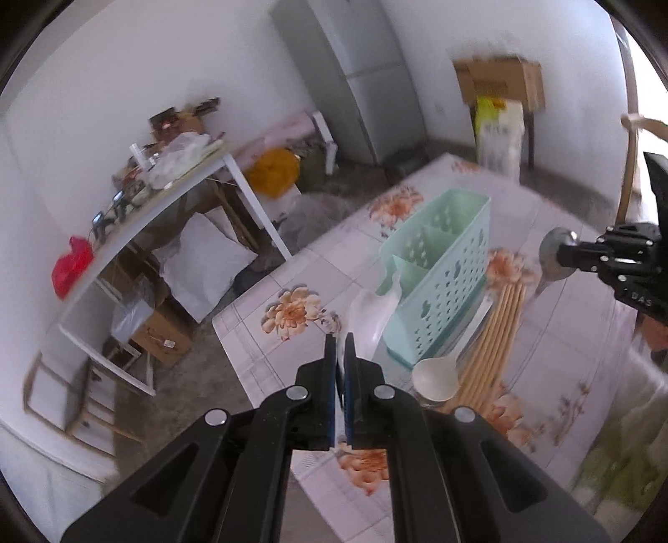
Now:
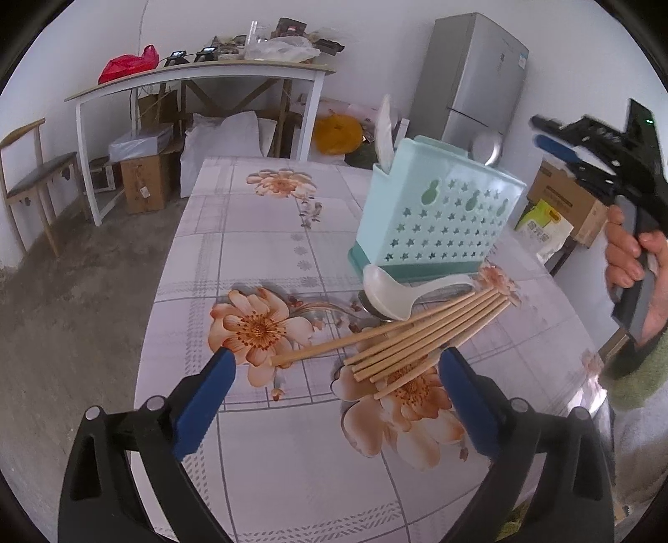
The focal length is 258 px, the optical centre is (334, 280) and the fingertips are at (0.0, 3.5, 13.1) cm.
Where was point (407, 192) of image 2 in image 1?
[406, 326]
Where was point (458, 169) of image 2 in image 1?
[436, 274]
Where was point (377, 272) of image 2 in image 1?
[420, 377]
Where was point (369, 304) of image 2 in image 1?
[429, 399]
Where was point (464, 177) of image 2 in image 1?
[443, 270]
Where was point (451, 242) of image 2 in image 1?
[456, 298]
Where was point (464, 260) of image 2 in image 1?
[472, 289]
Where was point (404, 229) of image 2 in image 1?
[420, 336]
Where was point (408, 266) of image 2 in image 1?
[437, 339]
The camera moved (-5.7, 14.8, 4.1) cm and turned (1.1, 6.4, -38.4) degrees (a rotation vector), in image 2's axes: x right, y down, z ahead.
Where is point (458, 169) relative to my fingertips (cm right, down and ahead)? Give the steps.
In image 1: (436, 274)
Lens distortion: too large to triangulate
Depth ≈ 19.2 cm
Right of the camera ≈ 10.9 cm
Down from the camera ≈ -9.8 cm
Offset = (right, down, depth) − fingertips = (10.9, -9.8, 19.2) − (0.0, 3.5, 13.1) = (10.9, -13.3, 6.1) cm
Between the fingers? no
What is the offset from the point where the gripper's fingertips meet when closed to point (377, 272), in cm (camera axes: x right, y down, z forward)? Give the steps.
In image 1: (420, 377)
Lens distortion: too large to triangulate
Depth ≈ 22.3 cm
Right of the camera = (x − centre x) × depth ÷ focal length = (377 − 334) × 22.3 ÷ 258 = 3.7 cm
Down from the camera = (y − centre y) × depth ÷ focal length = (272 − 280) × 22.3 ÷ 258 = -0.7 cm
Offset = (right, down, depth) − fingertips = (3.7, -0.7, 22.3) − (0.0, 3.5, 13.1) = (3.7, -4.2, 9.2) cm
Between the fingers? no
